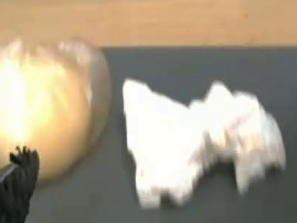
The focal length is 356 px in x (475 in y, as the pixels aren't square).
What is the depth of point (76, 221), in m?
0.22
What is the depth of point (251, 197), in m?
0.23
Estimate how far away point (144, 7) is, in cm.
40.8
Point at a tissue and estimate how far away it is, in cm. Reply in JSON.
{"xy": [200, 138], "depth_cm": 22.0}
